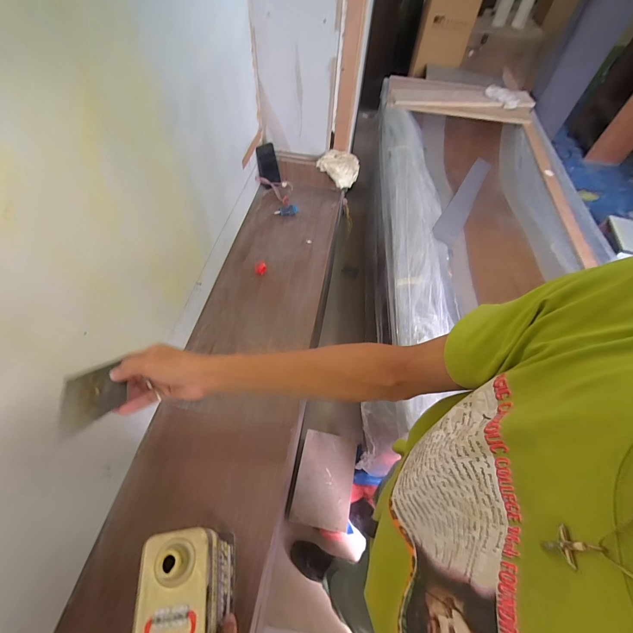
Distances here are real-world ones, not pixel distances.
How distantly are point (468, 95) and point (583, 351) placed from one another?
216.2 cm

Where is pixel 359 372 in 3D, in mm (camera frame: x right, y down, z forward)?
(56, 73, 409)

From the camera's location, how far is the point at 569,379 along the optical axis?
20.2cm

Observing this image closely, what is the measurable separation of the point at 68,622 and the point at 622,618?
830 millimetres

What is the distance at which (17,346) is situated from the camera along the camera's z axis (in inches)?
22.65

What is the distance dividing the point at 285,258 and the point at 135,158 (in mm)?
478

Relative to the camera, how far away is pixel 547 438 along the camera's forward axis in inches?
7.82

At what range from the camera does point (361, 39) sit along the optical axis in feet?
3.077

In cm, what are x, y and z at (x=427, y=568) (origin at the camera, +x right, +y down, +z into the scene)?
(10.7, 24.1, 30.3)

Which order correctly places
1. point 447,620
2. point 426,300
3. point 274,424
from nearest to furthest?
point 447,620 < point 274,424 < point 426,300

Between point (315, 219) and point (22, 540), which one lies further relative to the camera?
point (315, 219)

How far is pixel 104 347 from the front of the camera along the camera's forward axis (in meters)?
0.694

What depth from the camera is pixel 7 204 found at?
0.578 m

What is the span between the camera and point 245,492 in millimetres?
754

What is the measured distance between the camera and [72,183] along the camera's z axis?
2.157ft

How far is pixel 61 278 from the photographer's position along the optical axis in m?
0.643

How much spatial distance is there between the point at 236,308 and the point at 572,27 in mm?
2574

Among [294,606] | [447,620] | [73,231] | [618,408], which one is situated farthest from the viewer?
[294,606]

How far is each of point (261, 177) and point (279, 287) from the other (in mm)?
525

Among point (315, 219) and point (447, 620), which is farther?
point (315, 219)

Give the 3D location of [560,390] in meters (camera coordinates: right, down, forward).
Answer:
(0.157, 0.047, 0.203)

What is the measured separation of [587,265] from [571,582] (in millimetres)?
1472

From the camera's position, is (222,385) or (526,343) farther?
(222,385)
